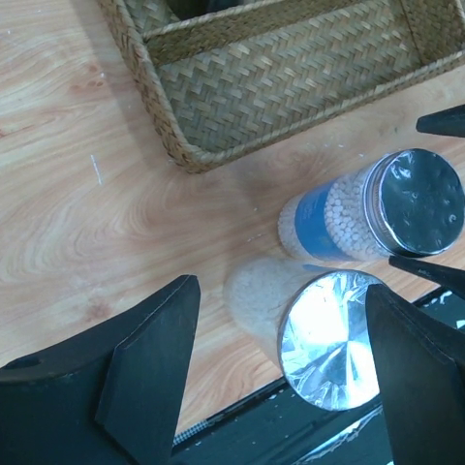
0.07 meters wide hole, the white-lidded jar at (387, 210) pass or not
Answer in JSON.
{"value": true}
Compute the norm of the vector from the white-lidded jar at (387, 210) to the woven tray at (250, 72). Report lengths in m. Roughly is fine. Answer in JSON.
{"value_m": 0.19}
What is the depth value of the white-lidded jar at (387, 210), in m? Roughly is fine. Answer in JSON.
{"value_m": 0.21}
